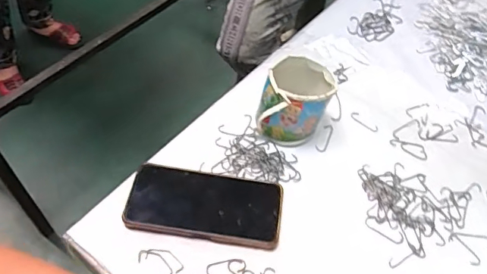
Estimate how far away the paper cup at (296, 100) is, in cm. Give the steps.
Edges: (314, 60), (270, 139)
Real size across the line of sight ≈ 11.4 cm
Size in pixels = √((314 − 270)² + (139 − 60)²) = 90 px
Focal length ≈ 440 px
Distance from the camera = focal length × real size ÷ size in pixels = 440 × 11.4 ÷ 90 = 55.7 cm
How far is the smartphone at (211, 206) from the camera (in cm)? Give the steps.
Edges: (128, 195), (280, 219)
Real size across the line of sight ≈ 17.3 cm
Size in pixels = √((280 − 128)² + (219 − 195)²) = 154 px
Distance from the camera = focal length × real size ÷ size in pixels = 440 × 17.3 ÷ 154 = 49.4 cm
